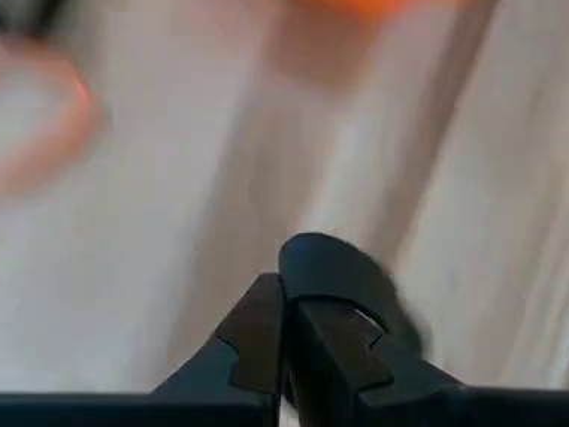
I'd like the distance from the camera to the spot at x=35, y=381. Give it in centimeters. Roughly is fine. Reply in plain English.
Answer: Along the camera's viewing axis, the spot at x=35, y=381 is 18 cm out.
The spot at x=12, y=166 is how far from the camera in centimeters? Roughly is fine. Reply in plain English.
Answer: The estimated depth of the spot at x=12, y=166 from the camera is 18 cm.
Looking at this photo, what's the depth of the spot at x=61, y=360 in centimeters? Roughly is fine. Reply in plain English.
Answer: The spot at x=61, y=360 appears at a camera distance of 18 cm.
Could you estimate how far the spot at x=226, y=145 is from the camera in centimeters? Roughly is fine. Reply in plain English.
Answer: The spot at x=226, y=145 has a depth from the camera of 20 cm.
